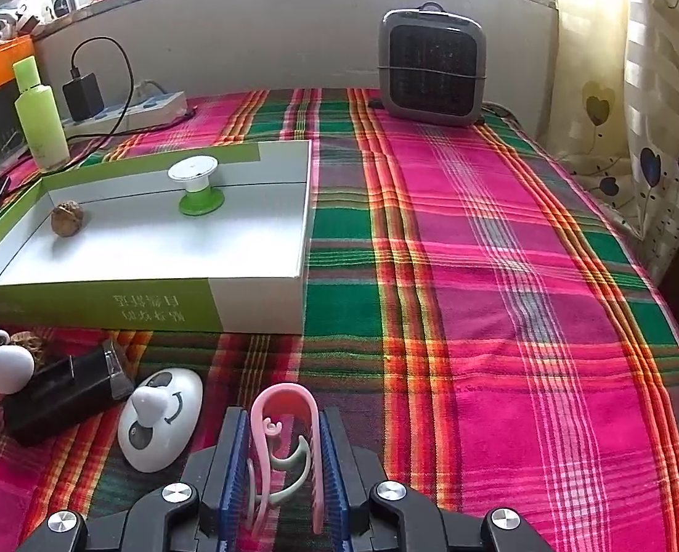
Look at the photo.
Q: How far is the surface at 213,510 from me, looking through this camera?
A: Roughly 0.065 m from the viewpoint.
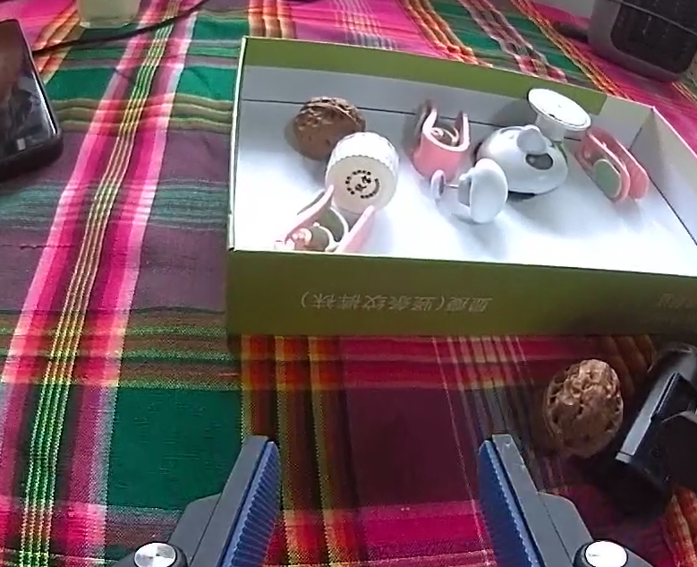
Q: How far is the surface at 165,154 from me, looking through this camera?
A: Roughly 0.224 m from the viewpoint.
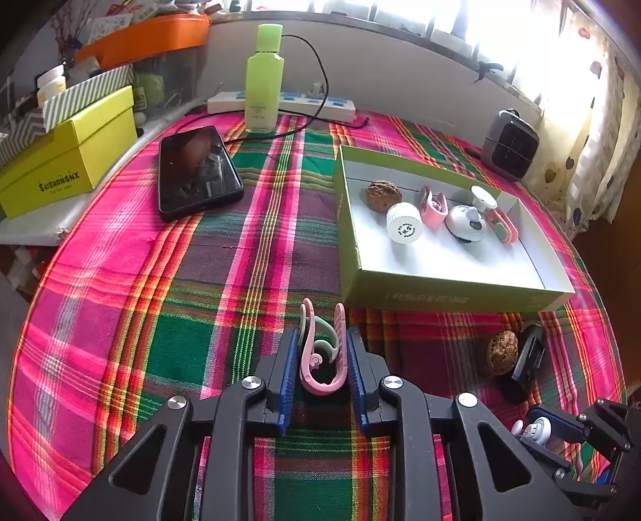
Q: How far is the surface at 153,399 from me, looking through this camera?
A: Roughly 0.094 m from the viewpoint.
